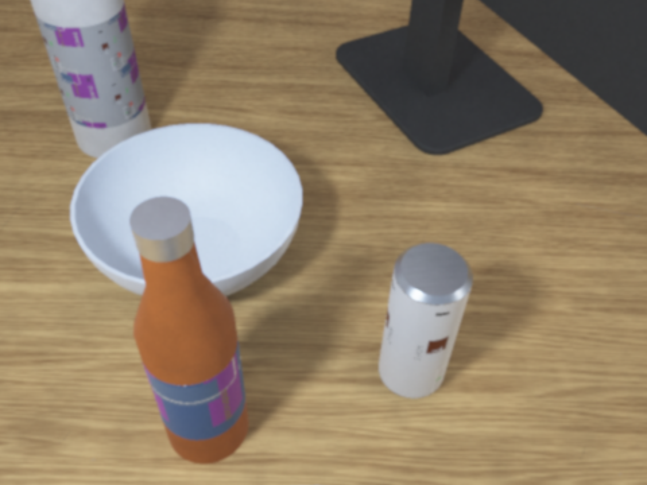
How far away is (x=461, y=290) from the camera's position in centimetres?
44.6

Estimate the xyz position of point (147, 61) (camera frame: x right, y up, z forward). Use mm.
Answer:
(-206, 213, 824)

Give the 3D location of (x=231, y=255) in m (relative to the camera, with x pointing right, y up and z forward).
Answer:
(-0.083, -0.012, 0.629)

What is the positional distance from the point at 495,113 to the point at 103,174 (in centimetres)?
42.0

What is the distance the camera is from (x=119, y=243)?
2.025 ft

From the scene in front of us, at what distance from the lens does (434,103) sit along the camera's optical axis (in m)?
0.772

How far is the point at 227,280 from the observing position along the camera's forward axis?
0.532m

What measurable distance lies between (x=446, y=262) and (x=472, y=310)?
0.153 meters

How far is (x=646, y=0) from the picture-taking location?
50.8cm

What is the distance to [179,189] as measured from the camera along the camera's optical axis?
0.664 meters

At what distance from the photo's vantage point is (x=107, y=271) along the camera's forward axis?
53.5 centimetres

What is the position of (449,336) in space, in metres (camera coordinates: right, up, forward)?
(0.088, -0.066, 0.479)

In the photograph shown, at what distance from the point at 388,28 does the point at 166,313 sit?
0.616 meters

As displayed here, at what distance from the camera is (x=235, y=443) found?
0.503 m

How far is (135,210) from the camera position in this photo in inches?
13.87
